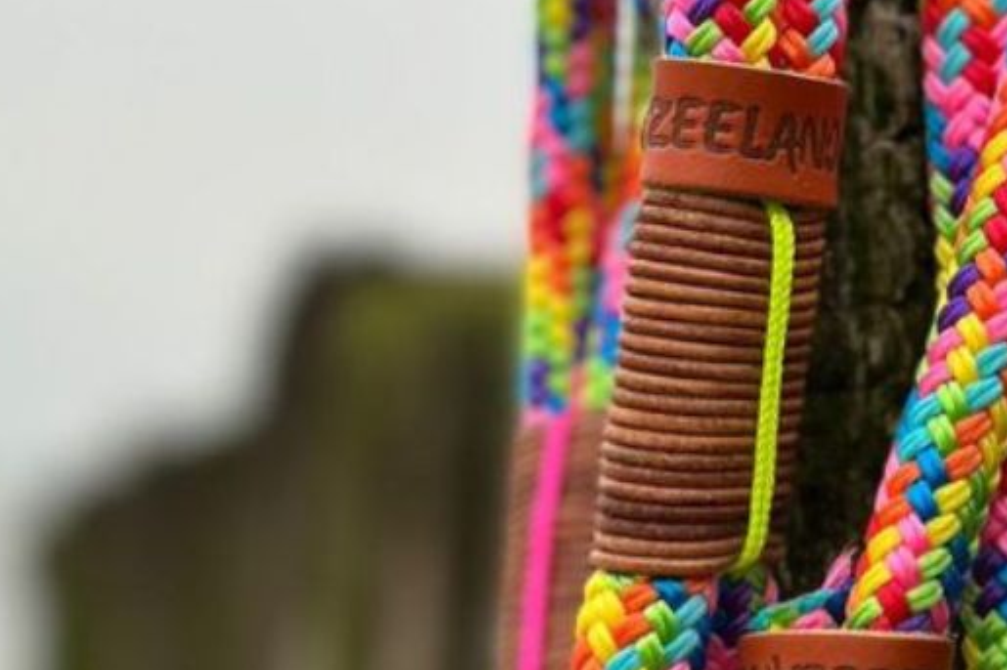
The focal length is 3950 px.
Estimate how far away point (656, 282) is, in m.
0.495
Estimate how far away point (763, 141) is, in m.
0.489
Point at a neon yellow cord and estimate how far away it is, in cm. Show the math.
Location: (769, 383)
Opposite edges: (753, 563), (785, 208)
Size in the image = sqrt((785 - 753)**2 + (563 - 208)**2) = 356 px
True size ~ 4.5 cm
Distance = focal length * true size / size in the image = 3950 * 4.5 / 356 = 49.9 cm
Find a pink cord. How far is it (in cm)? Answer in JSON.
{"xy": [540, 588], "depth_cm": 58.2}
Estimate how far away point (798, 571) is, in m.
0.520
